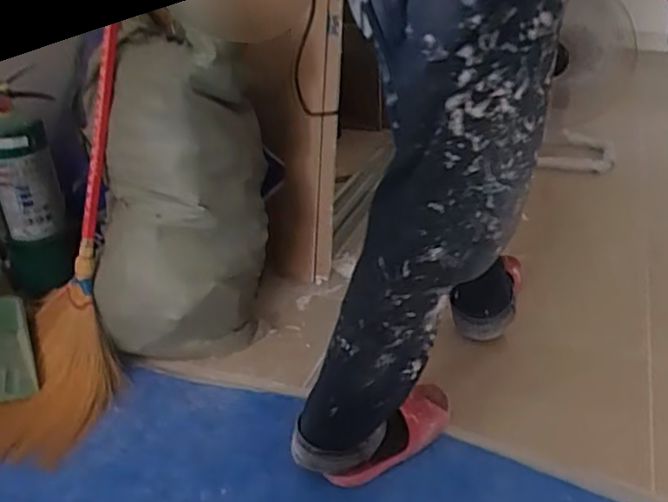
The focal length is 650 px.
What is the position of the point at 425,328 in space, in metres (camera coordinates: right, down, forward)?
(0.122, 0.103, 0.860)

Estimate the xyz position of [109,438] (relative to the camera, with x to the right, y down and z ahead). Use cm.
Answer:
(-39.1, 32.6, 112.4)

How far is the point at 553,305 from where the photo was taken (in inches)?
48.01

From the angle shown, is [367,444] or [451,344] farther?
[451,344]

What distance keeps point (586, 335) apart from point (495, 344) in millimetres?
169

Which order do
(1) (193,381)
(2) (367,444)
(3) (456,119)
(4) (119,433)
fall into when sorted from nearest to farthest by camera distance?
(3) (456,119) < (2) (367,444) < (4) (119,433) < (1) (193,381)

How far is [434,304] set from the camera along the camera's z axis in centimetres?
84.2

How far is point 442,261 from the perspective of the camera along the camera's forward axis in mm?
820

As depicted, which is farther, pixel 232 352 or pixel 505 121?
pixel 232 352

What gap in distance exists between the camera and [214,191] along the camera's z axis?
1.219 meters

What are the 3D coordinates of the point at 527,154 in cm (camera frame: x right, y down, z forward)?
(23.7, -11.9, 79.3)

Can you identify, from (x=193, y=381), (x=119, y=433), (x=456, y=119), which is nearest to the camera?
(x=456, y=119)

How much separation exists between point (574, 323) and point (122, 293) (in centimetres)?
86.0

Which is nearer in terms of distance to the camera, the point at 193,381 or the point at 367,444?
the point at 367,444

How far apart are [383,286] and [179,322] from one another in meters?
0.551

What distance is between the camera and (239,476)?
1.014 metres

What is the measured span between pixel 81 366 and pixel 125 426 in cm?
17.8

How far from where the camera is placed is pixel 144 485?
1036mm

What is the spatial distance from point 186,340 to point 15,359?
36.6 cm

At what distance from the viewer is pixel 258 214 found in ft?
4.177

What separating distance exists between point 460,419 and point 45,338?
84.8 centimetres

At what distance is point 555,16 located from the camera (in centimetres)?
69.0

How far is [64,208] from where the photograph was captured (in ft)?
4.521
